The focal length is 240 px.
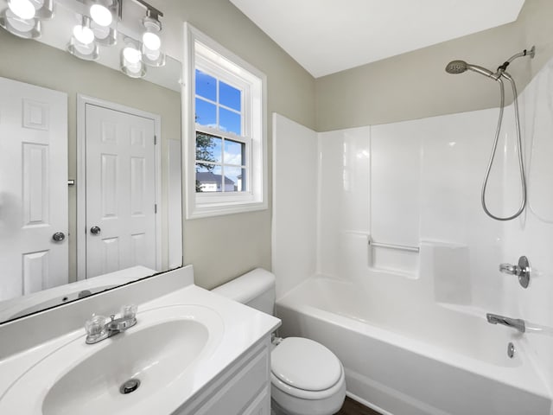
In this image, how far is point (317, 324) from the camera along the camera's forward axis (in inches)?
65.4

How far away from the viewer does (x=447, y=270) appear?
1.90 metres

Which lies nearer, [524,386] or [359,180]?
[524,386]

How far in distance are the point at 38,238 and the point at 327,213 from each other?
2.14 metres

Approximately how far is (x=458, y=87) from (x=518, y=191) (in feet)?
2.95

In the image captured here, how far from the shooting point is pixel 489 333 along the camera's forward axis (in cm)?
167

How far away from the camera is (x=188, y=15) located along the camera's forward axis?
1249mm

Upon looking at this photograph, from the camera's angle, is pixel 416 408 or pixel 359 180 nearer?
pixel 416 408

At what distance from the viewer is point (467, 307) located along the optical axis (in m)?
1.83

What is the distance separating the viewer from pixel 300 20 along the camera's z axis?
1664 mm

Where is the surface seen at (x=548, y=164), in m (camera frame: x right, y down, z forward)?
(1.33, -0.21, 1.17)

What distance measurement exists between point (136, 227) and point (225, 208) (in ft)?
1.75

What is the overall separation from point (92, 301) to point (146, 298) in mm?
204

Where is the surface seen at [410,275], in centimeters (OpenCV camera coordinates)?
(116, 59, 206)

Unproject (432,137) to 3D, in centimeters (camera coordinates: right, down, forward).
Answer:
(127, -57, 194)

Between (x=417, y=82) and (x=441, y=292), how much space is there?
1.75m

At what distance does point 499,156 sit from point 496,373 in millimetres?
1421

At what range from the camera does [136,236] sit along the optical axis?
1074 mm

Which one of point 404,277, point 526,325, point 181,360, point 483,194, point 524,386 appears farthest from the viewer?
point 404,277

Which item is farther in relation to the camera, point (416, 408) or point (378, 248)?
point (378, 248)

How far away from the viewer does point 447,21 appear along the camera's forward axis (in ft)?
5.47

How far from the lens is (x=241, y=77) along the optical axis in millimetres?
1720

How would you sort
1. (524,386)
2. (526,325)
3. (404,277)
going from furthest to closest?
(404,277) → (526,325) → (524,386)
